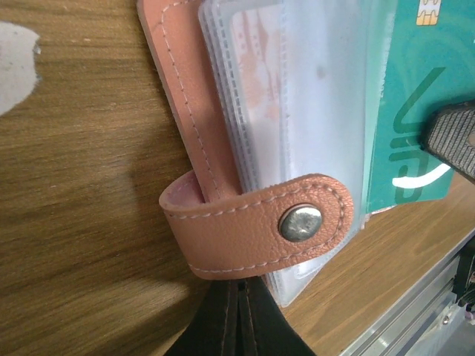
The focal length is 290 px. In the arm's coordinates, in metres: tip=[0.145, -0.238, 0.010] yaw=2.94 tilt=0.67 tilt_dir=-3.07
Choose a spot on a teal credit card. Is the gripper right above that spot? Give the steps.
Teal credit card: at (431, 61)
Spot straight below the gripper: (230, 279)
Offset right in the picture ≈ 0.074 m
Offset up in the picture ≈ 0.071 m
Picture right, in the arm's axes = (cos(yaw), sin(yaw)) = (cos(2.94), sin(2.94)) = (-0.980, 0.200)
Picture up, in the arm's axes = (-sin(yaw), cos(yaw)) = (-0.200, -0.980)
Move = offset right × picture right + offset up × picture up = 0.074 × (-0.980, 0.200) + 0.071 × (-0.200, -0.980) = (-0.087, -0.055) m
Target = tip + move = (0.145, -0.238) + (-0.087, -0.055) = (0.058, -0.293) m
Length of the move = √((-0.087)² + (-0.055)²) = 0.103 m
Lined up (within 0.02 m)? 0.103 ≥ 0.02, so no
